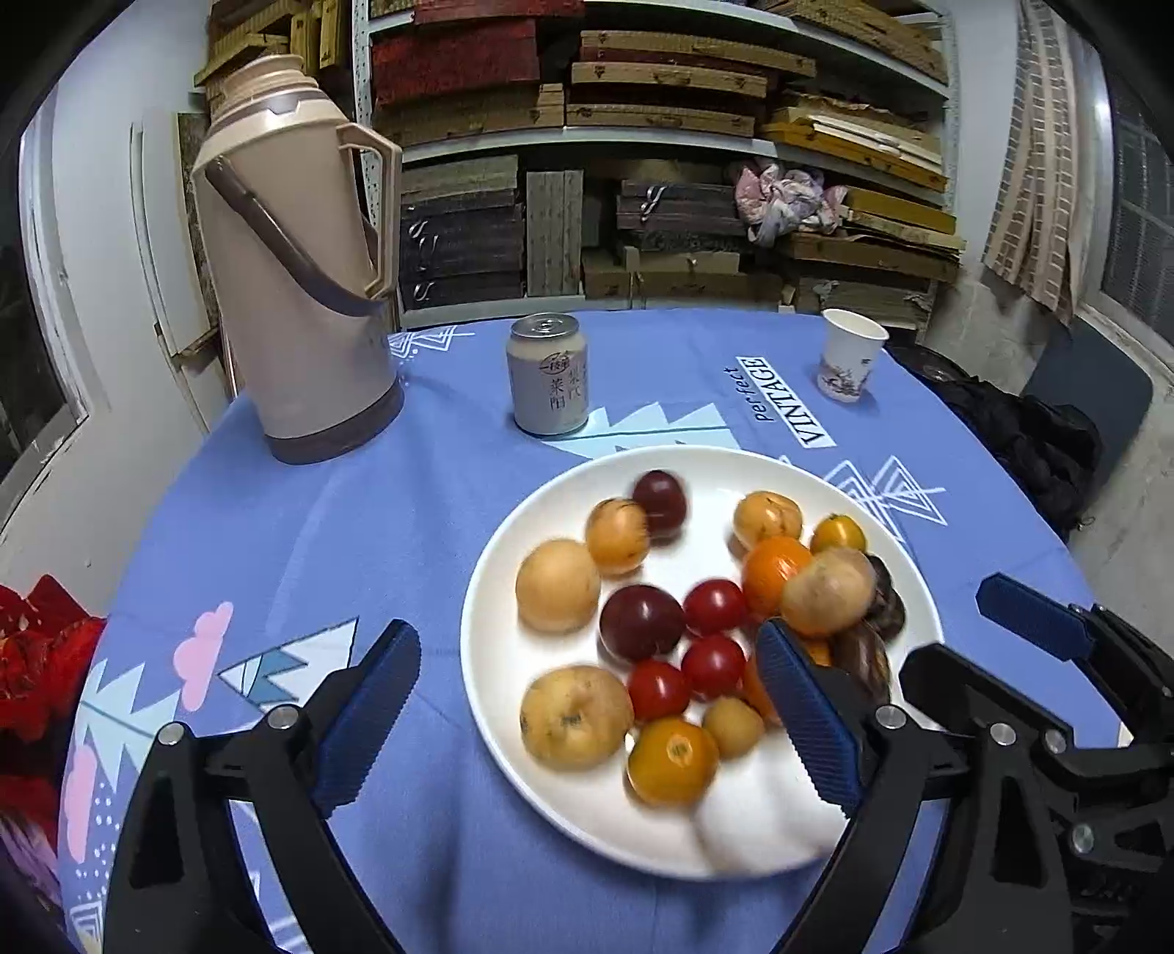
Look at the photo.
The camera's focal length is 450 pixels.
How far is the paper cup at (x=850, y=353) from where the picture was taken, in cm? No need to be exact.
38 cm.

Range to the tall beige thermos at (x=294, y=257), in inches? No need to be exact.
10 in.

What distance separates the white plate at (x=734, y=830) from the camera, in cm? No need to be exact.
15 cm.

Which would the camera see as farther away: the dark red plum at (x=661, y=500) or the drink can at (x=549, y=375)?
The drink can.

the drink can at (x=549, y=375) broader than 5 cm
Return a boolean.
True

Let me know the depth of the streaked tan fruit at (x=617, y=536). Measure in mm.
235 mm.

